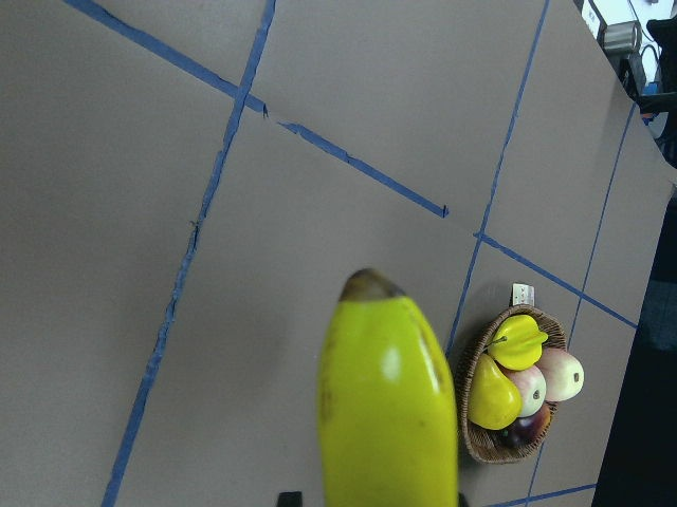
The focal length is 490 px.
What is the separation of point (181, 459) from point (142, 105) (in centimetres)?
28.1

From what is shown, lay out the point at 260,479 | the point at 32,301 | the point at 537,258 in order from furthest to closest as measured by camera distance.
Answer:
the point at 537,258 > the point at 260,479 > the point at 32,301

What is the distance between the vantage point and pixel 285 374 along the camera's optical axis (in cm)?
46.7

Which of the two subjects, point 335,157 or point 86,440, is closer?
point 86,440

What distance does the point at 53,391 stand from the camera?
0.33 m

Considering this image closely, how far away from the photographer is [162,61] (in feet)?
1.14

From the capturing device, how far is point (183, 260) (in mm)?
380

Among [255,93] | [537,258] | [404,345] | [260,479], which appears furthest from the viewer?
[537,258]

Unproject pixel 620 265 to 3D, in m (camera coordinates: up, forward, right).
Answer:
(-0.020, 1.068, 0.611)

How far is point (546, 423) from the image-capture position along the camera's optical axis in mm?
764

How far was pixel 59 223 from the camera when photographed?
0.32m

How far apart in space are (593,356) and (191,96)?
99.2 cm

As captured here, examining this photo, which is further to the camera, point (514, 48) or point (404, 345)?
point (514, 48)

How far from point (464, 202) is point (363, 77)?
0.23 meters

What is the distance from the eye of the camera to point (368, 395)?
138 mm

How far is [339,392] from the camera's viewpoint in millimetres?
177

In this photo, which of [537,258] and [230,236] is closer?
[230,236]

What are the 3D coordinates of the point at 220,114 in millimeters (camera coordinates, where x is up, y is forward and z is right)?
(110, 383, -92)

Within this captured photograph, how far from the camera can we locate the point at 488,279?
0.69 metres

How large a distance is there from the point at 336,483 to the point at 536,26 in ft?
2.36

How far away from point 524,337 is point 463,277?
117 millimetres

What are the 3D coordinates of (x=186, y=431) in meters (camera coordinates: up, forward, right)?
(-0.144, 0.404, -0.125)

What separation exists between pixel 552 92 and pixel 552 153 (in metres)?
0.09
